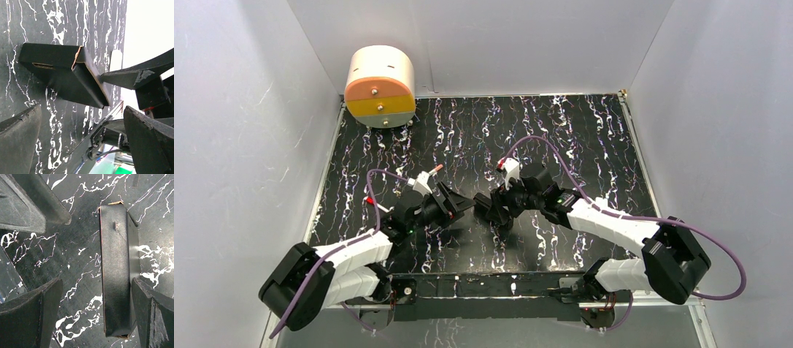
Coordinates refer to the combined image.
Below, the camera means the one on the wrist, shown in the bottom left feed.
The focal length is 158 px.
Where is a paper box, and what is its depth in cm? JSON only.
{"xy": [115, 272], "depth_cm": 14.4}
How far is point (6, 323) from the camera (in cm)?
6.3
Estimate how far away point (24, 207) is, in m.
0.113
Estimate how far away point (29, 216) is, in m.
0.116
